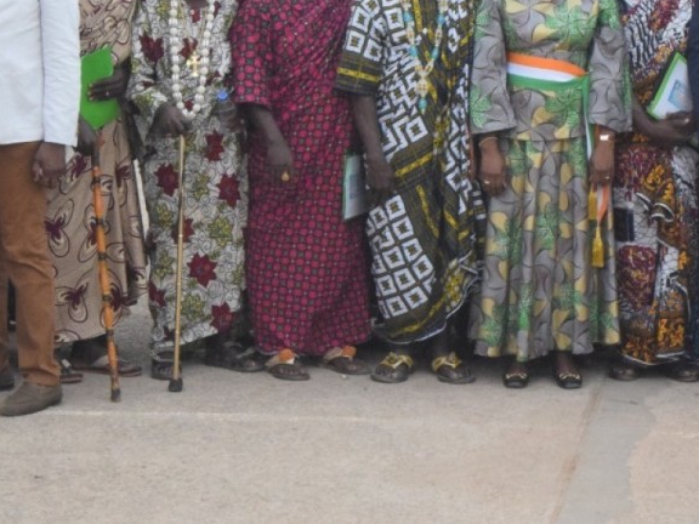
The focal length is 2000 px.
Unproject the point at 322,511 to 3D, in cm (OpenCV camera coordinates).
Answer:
(-8, 76, 620)

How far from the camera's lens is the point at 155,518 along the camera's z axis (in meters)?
6.15

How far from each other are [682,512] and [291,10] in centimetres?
284

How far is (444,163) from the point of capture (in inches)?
316

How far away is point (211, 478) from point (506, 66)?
84.7 inches

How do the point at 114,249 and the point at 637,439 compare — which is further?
the point at 114,249

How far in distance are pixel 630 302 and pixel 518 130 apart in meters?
0.85

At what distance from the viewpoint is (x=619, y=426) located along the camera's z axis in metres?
7.24

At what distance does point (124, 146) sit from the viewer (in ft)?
26.8

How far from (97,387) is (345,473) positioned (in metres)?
1.63

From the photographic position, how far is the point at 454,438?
23.2ft

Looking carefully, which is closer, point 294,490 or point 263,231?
point 294,490

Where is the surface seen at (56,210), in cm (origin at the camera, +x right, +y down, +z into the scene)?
(-114, -20, 798)

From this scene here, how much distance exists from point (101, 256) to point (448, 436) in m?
1.70

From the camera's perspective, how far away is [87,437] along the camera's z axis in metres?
7.12

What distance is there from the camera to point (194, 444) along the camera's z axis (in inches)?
276

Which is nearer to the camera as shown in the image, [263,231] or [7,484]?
[7,484]

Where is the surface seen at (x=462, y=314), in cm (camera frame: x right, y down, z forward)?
(46, 22, 820)

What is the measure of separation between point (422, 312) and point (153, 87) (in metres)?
1.39

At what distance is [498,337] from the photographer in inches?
311

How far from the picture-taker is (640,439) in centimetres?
703
